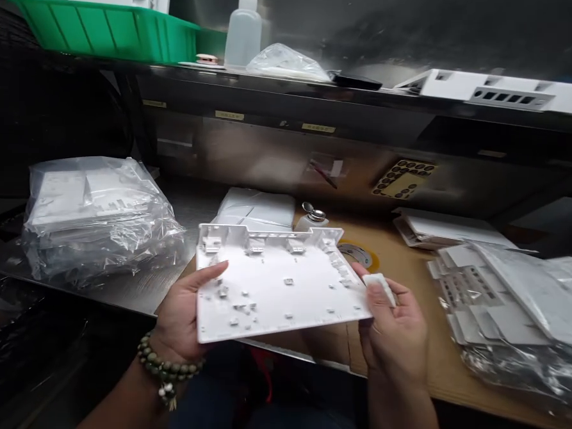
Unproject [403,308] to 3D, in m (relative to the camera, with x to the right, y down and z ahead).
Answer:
(0.139, 0.151, 0.276)

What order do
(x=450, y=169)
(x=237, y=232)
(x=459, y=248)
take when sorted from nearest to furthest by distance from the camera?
(x=237, y=232), (x=459, y=248), (x=450, y=169)

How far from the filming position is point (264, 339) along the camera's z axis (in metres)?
0.330

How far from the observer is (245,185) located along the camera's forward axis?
70.9cm

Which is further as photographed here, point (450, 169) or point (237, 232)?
point (450, 169)

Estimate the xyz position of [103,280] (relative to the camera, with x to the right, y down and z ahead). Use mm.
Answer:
(-336, 163, 317)

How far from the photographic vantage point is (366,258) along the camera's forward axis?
0.501 meters

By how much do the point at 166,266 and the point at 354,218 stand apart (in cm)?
59.9

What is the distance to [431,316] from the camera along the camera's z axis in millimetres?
450

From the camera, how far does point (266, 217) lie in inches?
22.10

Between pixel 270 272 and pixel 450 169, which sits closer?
pixel 270 272

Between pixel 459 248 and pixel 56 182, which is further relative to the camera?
pixel 459 248

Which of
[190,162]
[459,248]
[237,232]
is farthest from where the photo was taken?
[190,162]

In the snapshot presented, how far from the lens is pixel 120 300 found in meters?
0.318

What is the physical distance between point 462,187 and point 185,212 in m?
0.781

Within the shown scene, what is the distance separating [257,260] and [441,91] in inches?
16.05

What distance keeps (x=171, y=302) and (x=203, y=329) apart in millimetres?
44

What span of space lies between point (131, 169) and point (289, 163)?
467mm

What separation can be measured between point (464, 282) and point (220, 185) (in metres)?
0.712

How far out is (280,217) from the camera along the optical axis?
576 millimetres

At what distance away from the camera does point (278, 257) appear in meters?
0.290

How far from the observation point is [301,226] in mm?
516

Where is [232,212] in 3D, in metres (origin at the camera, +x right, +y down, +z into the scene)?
(-0.152, -0.008, 0.551)
